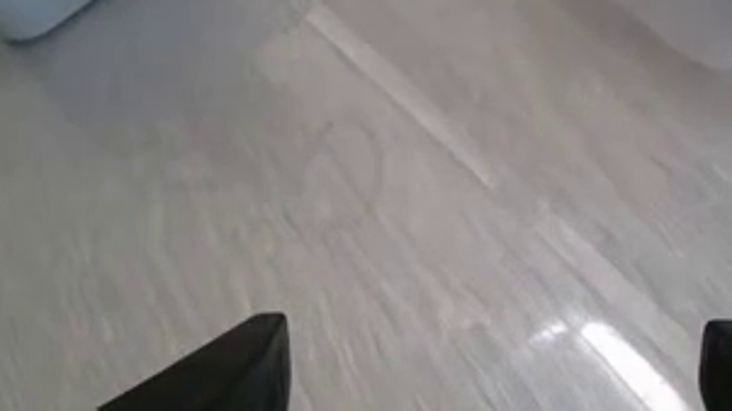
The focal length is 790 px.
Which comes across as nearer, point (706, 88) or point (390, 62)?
point (706, 88)

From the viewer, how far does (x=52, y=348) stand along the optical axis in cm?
33.2

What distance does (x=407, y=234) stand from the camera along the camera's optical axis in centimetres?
31.5

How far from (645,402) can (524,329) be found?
5.0 centimetres

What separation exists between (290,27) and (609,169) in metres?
0.17

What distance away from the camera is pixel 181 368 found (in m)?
0.09

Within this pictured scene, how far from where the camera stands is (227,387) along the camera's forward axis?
3.22 inches

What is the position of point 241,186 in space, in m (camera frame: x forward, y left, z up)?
(0.346, 0.053, 0.008)

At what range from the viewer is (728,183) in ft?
0.95

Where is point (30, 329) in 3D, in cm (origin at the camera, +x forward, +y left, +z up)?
(33.9, 14.0, -5.2)

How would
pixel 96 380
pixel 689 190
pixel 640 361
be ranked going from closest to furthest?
1. pixel 640 361
2. pixel 689 190
3. pixel 96 380

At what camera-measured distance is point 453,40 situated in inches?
13.90

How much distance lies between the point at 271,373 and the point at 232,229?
0.25m

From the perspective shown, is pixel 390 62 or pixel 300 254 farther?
pixel 390 62

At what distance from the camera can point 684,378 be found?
10.39 inches

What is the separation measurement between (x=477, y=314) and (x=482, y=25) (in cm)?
13.6

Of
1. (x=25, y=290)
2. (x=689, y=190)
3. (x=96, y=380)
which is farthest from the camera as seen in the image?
(x=25, y=290)

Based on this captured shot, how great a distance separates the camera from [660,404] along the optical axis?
0.26 m

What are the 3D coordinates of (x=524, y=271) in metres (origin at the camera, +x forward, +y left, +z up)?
(0.296, -0.061, -0.025)

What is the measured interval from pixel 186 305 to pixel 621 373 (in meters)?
0.17

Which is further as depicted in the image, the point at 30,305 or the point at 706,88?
the point at 30,305

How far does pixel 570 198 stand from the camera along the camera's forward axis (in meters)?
0.30

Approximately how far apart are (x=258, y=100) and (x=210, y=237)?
0.225 ft
